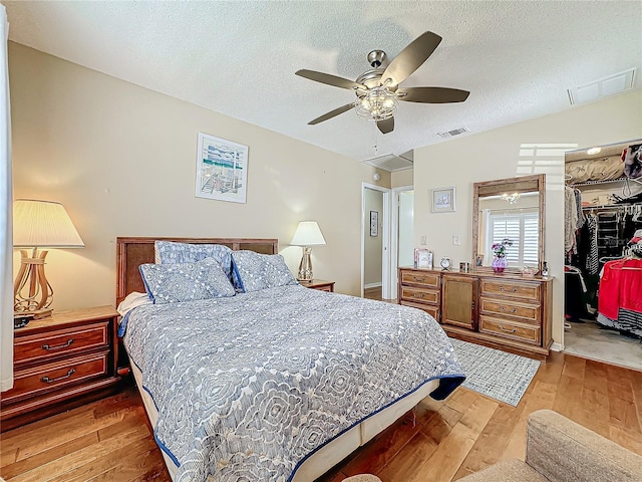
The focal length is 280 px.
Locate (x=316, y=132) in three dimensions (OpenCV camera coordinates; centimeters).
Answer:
(-6, -144, 372)

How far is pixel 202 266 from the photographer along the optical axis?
2.45 m

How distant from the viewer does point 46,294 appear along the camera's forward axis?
6.61 feet

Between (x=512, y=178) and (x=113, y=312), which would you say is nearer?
(x=113, y=312)

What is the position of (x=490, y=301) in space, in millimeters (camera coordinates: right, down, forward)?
(1932, 694, 3211)

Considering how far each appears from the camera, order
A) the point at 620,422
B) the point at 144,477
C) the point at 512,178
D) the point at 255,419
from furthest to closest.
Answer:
the point at 512,178, the point at 620,422, the point at 144,477, the point at 255,419

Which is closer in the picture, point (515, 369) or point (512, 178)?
point (515, 369)

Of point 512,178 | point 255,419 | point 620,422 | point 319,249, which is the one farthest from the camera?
point 319,249

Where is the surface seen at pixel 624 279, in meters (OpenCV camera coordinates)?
(3.55, 0.45, 3.29)

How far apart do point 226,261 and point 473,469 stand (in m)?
2.39

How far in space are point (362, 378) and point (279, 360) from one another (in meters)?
0.46

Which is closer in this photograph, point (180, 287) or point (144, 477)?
point (144, 477)

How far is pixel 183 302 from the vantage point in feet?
7.05

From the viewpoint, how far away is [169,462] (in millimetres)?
1096

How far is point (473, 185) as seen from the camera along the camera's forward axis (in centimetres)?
371

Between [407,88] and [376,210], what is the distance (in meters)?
4.81

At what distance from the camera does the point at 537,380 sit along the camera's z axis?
241 cm

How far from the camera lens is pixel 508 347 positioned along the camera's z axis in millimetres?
3076

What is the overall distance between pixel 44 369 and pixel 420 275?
3.75 metres

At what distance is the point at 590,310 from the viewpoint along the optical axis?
4129 millimetres

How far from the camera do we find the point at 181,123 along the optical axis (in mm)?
2902

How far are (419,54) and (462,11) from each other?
0.48m

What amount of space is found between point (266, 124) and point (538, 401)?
3.75 m
